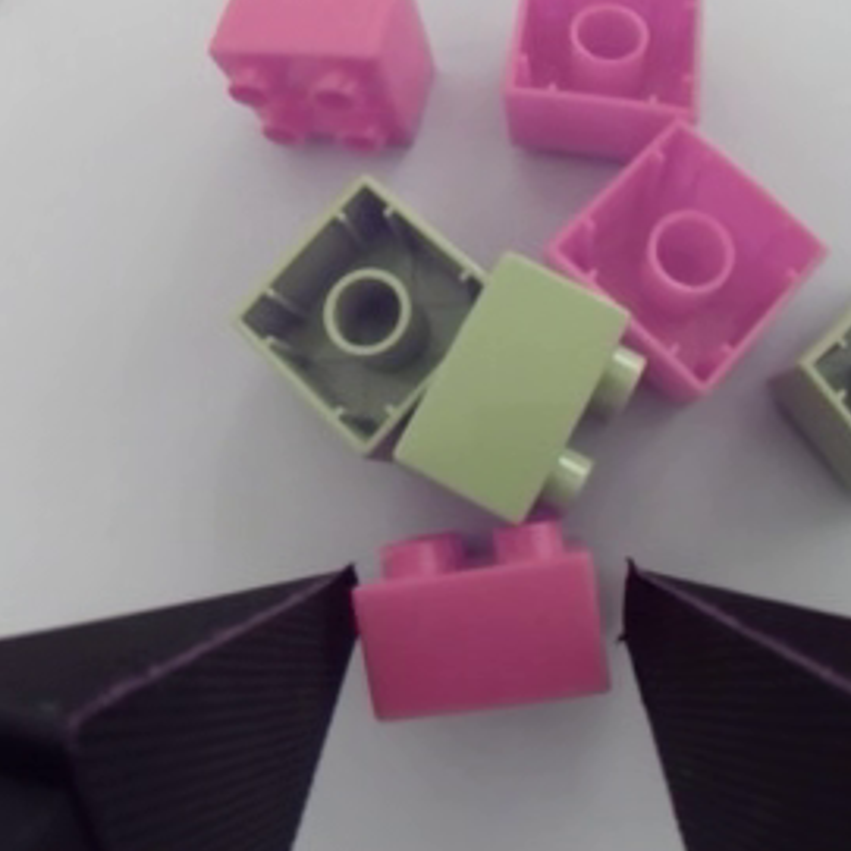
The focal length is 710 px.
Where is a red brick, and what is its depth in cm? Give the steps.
Location: (491, 626)
Opposite edges: (358, 640), (596, 601)
Apparent span = √((596 − 358)² + (640 − 601)²) = 241 px
Real span ≈ 3.3 cm
Depth = focal length × real span ÷ apparent span = 710 × 3.3 ÷ 241 = 9.7 cm
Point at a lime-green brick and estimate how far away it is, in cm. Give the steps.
Location: (519, 387)
Opposite edges: (456, 494), (573, 283)
Apparent span = √((573 − 456)² + (494 − 283)²) = 241 px
Real span ≈ 3.2 cm
Depth = focal length × real span ÷ apparent span = 710 × 3.2 ÷ 241 = 9.4 cm
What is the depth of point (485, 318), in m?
0.094
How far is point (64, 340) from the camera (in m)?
0.132
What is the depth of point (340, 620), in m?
0.097
